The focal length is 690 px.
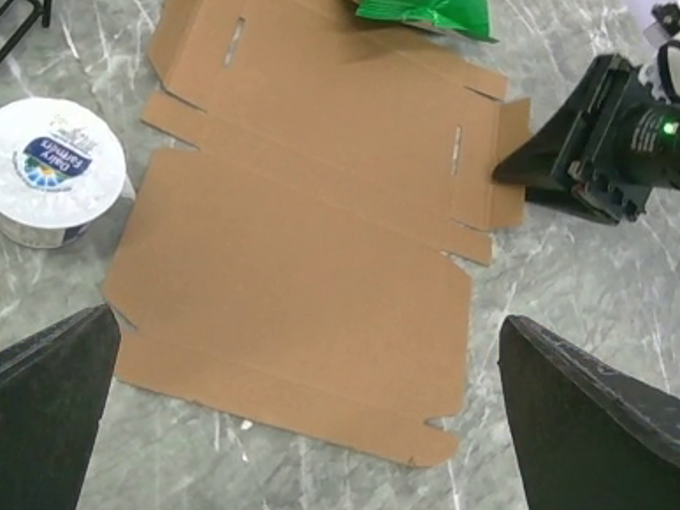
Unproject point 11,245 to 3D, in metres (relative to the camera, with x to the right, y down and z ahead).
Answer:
(-0.185, -0.005, 0.383)

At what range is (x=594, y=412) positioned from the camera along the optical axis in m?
0.095

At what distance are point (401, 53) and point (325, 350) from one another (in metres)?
0.268

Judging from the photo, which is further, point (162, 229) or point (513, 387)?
point (162, 229)

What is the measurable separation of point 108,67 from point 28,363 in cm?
38.1

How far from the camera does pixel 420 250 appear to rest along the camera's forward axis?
0.509 meters

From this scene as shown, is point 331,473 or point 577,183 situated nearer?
point 331,473

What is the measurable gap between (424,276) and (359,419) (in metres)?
0.119

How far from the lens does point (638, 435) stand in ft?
0.276

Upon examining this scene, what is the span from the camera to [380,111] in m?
0.538

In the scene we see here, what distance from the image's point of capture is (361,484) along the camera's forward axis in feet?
1.399

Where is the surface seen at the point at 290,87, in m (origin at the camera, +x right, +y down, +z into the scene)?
(-0.036, -0.124, 0.509)

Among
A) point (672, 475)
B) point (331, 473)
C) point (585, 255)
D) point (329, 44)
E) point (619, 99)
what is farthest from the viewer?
point (585, 255)

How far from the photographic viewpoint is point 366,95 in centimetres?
53.9

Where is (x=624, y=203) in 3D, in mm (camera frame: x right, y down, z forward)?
(204, -37, 494)

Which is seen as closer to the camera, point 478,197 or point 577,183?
point 577,183

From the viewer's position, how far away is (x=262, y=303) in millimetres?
439

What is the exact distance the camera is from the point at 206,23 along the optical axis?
49.4cm

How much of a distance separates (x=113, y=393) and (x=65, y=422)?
0.892ft

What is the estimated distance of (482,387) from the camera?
491 millimetres

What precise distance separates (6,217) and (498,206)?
1.214ft

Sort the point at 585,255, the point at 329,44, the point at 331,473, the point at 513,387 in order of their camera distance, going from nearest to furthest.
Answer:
the point at 513,387 → the point at 331,473 → the point at 329,44 → the point at 585,255
